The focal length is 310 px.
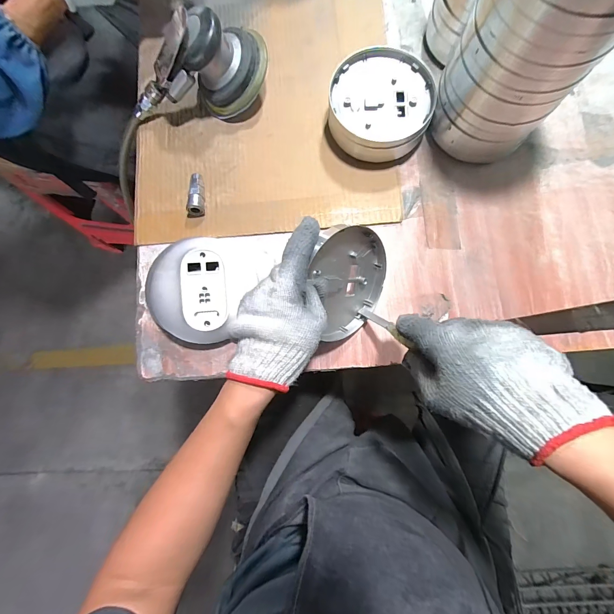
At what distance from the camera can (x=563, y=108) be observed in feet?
1.443

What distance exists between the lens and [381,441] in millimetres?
464

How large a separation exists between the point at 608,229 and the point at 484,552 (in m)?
0.455

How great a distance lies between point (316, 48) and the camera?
0.468m

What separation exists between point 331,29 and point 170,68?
0.834ft

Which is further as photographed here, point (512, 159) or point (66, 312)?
point (66, 312)

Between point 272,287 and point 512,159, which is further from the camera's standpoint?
point 512,159

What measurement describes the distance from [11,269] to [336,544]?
1394 mm

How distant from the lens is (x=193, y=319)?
389 millimetres

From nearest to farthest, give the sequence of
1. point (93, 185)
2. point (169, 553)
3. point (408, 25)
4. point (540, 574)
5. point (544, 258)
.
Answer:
point (169, 553)
point (544, 258)
point (408, 25)
point (93, 185)
point (540, 574)

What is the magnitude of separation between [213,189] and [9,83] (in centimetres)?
26.8

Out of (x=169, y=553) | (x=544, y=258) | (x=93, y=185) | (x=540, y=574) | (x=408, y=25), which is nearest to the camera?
(x=169, y=553)

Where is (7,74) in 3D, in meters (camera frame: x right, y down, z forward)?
(-0.366, -0.284, 0.379)

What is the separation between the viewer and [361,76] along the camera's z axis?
0.416m

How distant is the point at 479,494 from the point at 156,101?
73.1 cm

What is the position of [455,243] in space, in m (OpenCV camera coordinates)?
(0.202, -0.086, 0.422)

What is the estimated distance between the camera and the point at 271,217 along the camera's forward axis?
43.6 cm

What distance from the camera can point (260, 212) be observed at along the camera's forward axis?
435 millimetres

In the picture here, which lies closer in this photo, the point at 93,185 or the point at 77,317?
the point at 93,185

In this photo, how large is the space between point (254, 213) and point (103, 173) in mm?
357

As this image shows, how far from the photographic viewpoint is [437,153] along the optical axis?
17.29 inches

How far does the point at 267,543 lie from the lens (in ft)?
1.181

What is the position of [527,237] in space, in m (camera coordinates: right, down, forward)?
(0.298, -0.093, 0.419)
